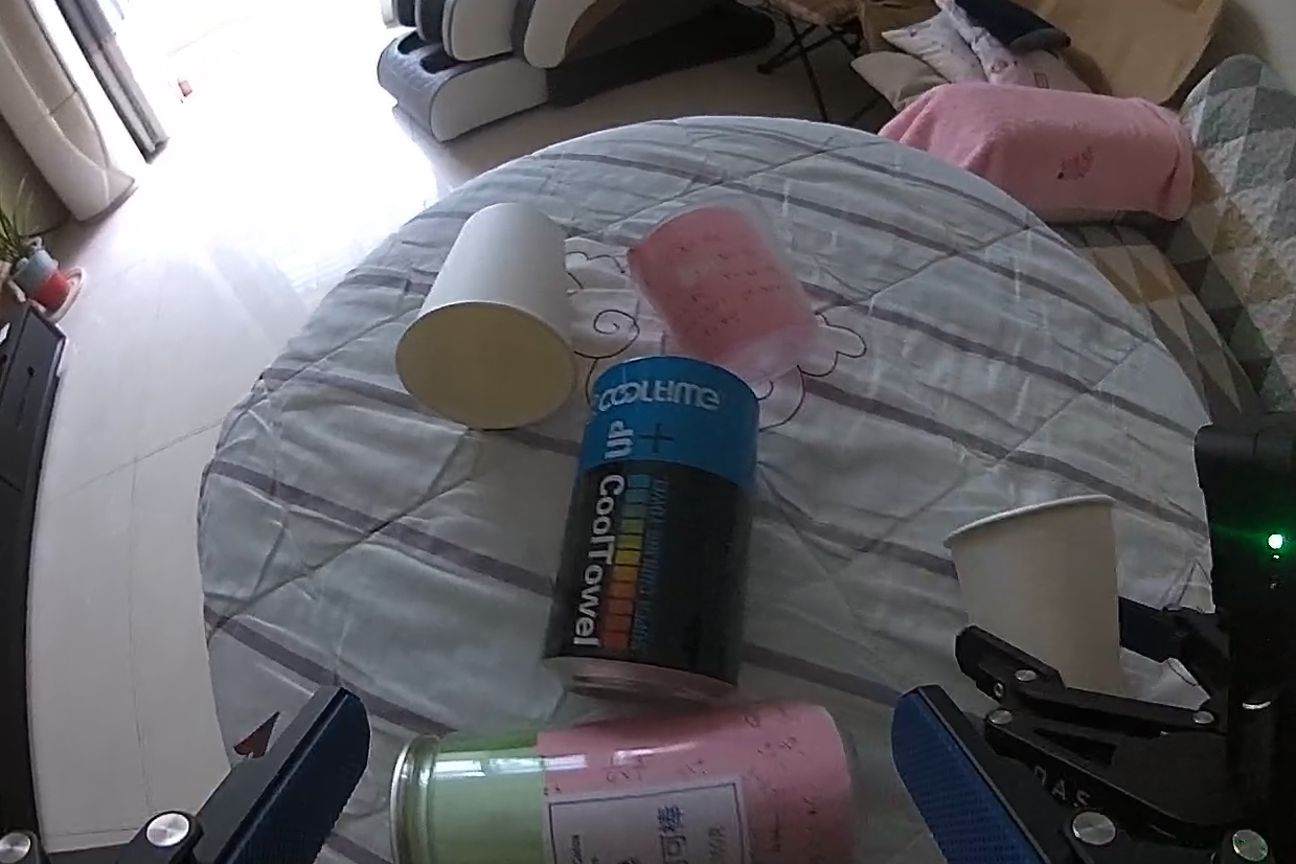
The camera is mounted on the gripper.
Input: If this image were projected onto a see-through screen, is the pink pillow at [1049, 155] on the left or right for viewers on the projector's side?
a: right
b: left
Output: a
Input: If the gripper is at the image centre, which way, left or right, must it move in the image to get away from the pink pillow at [1049, 155]?
a: left
b: right
Output: a
